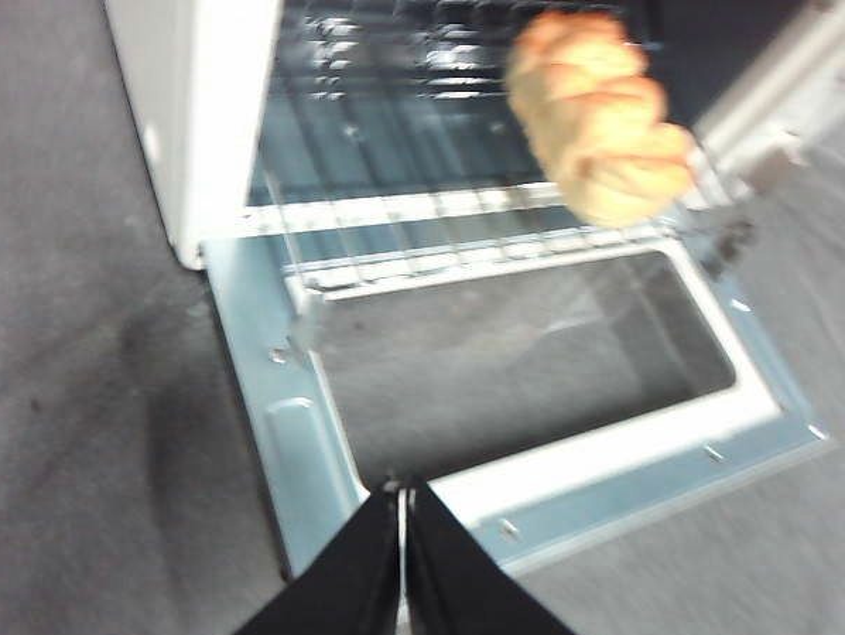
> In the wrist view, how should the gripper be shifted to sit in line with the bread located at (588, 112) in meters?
right by 0.081 m; up by 0.066 m
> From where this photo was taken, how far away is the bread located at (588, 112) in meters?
0.281 m
